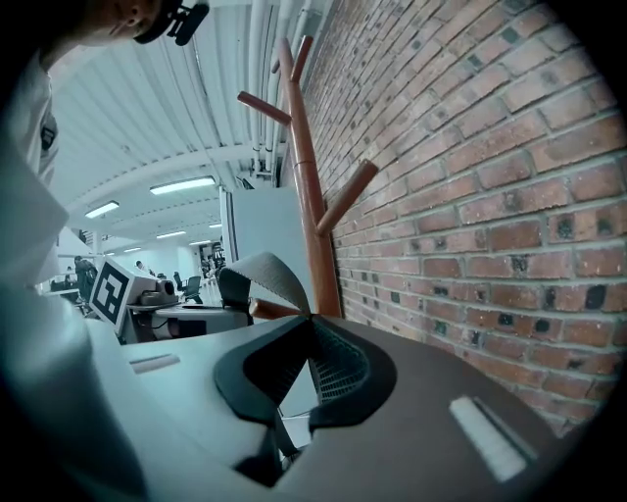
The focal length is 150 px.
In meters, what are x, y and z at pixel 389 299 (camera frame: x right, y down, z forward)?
(0.289, 0.201, 0.509)

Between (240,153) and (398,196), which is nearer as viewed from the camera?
(398,196)

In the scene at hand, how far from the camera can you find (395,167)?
15.29 inches

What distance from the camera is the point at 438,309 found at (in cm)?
31.8

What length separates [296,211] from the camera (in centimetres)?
79.0

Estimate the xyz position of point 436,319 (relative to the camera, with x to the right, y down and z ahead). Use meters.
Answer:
(0.348, 0.205, 0.321)

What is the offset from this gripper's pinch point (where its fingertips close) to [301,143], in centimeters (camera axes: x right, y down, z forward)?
(-0.9, -19.1, 6.7)

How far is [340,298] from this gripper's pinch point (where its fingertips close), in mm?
900

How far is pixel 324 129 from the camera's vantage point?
2.443 ft

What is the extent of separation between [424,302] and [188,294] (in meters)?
3.732

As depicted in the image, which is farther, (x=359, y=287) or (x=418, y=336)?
(x=359, y=287)

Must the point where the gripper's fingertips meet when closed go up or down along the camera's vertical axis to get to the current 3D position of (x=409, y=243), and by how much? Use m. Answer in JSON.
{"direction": "up", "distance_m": 0.063}

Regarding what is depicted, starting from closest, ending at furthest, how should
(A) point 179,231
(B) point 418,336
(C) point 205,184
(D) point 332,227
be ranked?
(D) point 332,227
(B) point 418,336
(C) point 205,184
(A) point 179,231

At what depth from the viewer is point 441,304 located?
0.309 m

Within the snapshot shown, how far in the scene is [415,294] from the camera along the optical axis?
39.3cm

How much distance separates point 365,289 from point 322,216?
1.923 ft

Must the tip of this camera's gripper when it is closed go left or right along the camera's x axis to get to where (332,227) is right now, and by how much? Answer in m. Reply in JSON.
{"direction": "right", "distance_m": 0.029}

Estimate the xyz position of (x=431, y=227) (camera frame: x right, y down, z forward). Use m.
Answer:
(0.306, -0.049, 0.322)

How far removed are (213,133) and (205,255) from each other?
4.366 meters

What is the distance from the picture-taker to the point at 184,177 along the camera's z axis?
2241mm

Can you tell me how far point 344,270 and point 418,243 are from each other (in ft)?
1.639

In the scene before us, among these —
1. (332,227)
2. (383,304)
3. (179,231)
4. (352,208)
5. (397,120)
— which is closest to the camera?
(332,227)

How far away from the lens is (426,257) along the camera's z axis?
1.139 ft

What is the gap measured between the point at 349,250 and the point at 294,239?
11.55 inches

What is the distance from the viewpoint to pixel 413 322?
401mm

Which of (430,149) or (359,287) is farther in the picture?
(359,287)

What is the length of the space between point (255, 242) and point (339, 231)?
45.7cm
